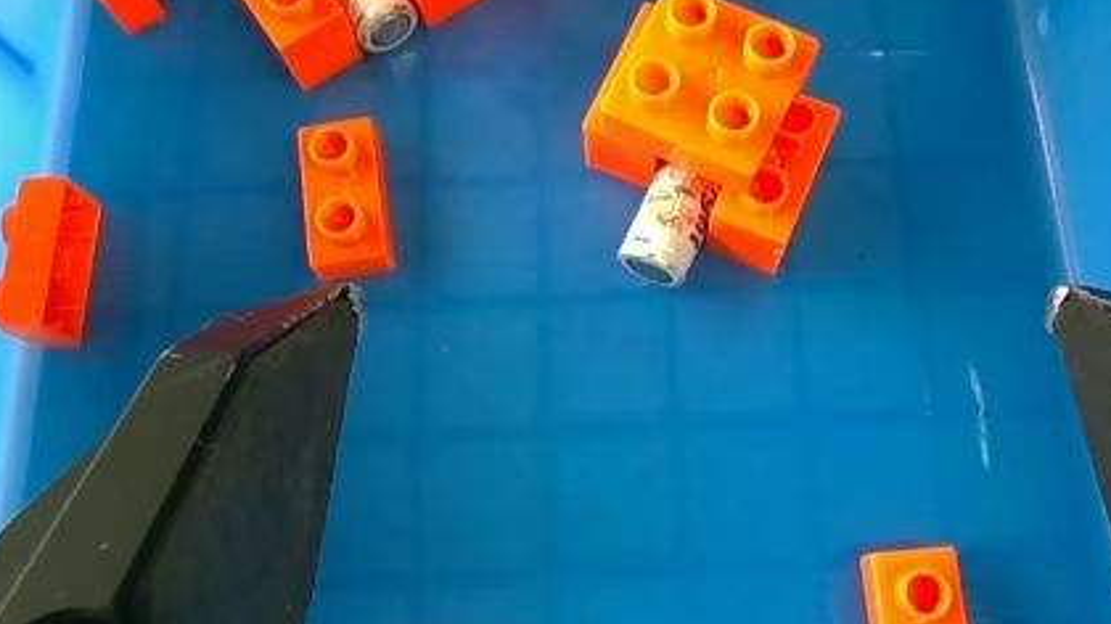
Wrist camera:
Getting the battery to the larger orange block located at (54, 220) means moving it which way on screen, right or left?
A: left B: right
A

Which side of the larger orange block located at (54, 220) is the orange brick located at (913, 585) on in the image, left or right?
A: right B: left
A

Which vertical direction in the frame gets the battery over to the orange brick located at (913, 585)?
A: up B: down
B

in the photo, does the battery have to go down or up to get to the larger orange block located at (54, 220)?
A: down B: up
A

